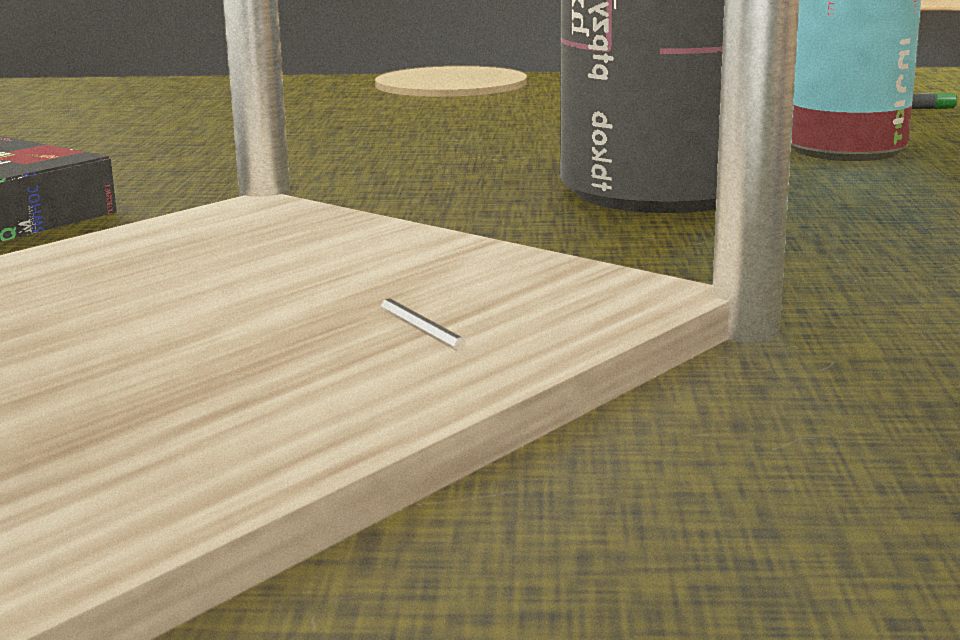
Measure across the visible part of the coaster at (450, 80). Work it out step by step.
Actual size ≈ 9.1 cm
Edges: (375, 83), (526, 78)
Size in the image = √((526 - 375)² + (83 - 78)²) = 151 px
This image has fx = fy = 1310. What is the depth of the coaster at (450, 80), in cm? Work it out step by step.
Distance = focal length · actual size / size in the image = 1310 · 9.1 / 151 = 78.9 cm
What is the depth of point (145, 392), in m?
0.30
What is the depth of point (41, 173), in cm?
48.5
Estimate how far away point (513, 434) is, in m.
0.30
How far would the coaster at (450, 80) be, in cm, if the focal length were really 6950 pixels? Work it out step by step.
Distance = focal length · actual size / size in the image = 6950 · 9.1 / 151 = 418.8 cm
